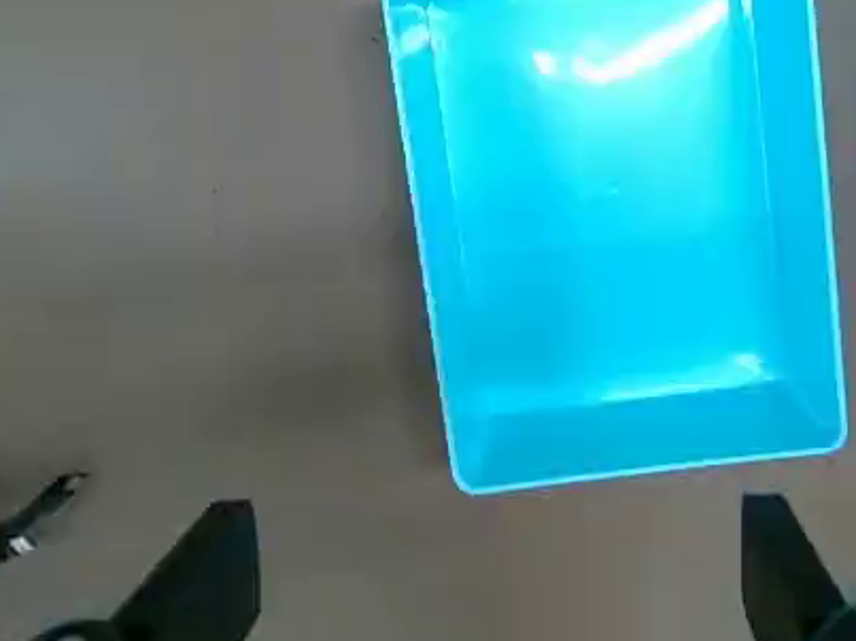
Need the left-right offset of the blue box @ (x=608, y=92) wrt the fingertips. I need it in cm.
4.5 centimetres right
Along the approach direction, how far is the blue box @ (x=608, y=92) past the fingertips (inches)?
16.7 inches
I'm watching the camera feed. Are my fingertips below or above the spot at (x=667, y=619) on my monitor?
above
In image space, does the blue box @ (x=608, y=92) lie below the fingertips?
no
